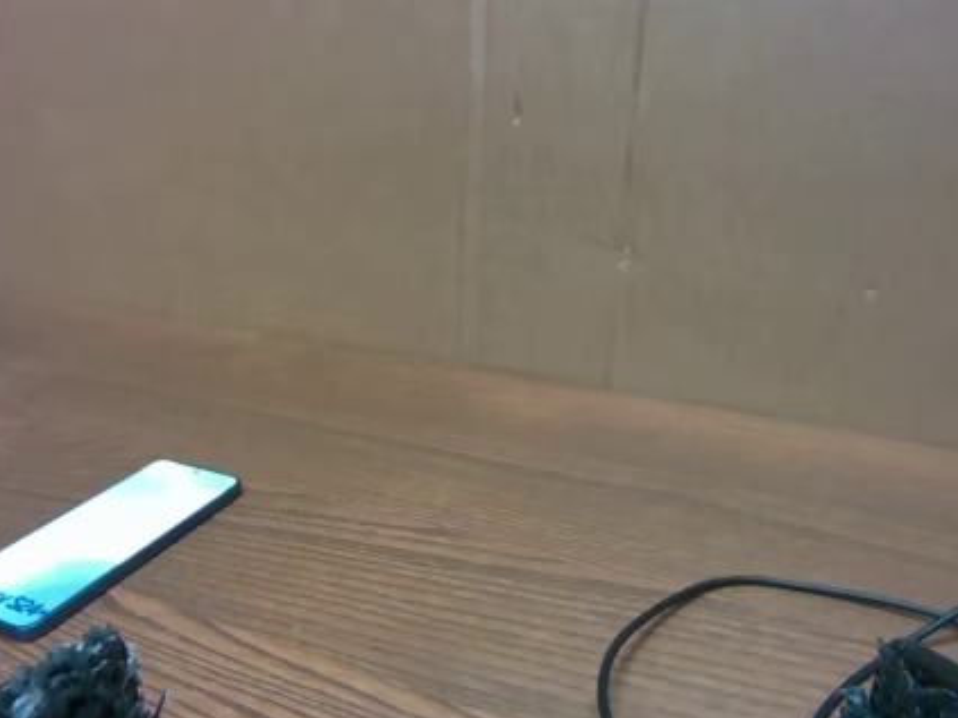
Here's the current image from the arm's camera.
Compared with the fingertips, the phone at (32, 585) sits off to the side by 0.262 m to the left.
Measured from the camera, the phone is 0.392 m away.
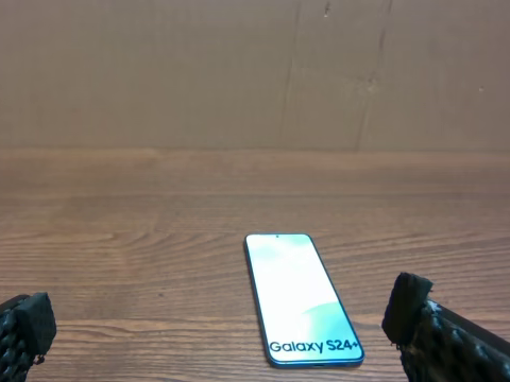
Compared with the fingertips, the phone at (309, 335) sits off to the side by 0.083 m to the right.
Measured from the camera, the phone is 0.279 m away.
